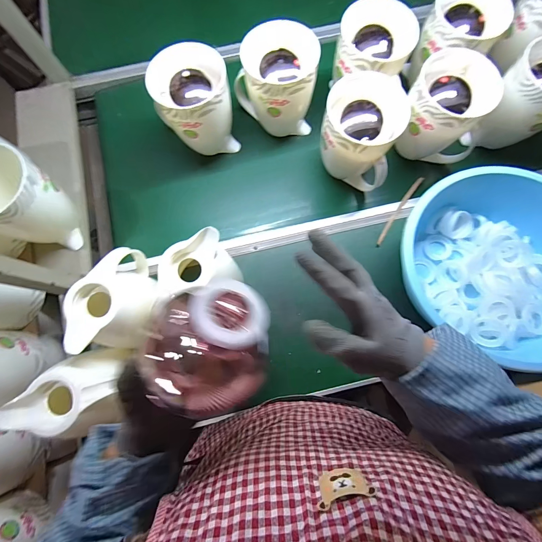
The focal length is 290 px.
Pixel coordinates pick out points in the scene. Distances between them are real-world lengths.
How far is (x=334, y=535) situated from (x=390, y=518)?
0.135 ft

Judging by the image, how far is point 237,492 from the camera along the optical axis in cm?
24.2

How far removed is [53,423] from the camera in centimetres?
43.1

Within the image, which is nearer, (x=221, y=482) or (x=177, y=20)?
(x=221, y=482)

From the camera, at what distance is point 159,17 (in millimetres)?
1205

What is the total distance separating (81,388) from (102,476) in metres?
0.20

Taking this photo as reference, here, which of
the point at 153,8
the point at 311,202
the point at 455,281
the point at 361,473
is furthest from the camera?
the point at 153,8

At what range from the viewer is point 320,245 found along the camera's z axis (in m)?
0.30

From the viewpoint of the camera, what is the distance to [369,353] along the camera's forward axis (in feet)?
0.87

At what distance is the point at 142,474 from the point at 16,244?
614mm

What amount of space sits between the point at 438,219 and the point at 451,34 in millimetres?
373

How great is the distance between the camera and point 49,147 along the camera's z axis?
0.70 m

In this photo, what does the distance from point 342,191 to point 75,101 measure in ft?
2.44

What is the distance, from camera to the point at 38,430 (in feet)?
1.38

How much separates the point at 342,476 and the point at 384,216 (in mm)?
568

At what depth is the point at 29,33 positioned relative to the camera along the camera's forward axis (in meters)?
0.67

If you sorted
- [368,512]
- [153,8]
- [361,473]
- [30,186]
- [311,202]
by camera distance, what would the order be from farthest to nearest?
[153,8] → [311,202] → [30,186] → [361,473] → [368,512]

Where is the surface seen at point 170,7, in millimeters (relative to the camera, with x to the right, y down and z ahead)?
(-417, -1088, 1198)

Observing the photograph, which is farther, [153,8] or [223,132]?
[153,8]

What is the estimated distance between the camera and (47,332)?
65.8 centimetres

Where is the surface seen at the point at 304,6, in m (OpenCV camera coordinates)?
(0.140, -1.093, 1.201)

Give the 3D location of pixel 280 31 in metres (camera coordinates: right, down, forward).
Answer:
(0.018, -0.469, 0.569)

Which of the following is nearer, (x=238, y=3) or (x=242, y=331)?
(x=242, y=331)
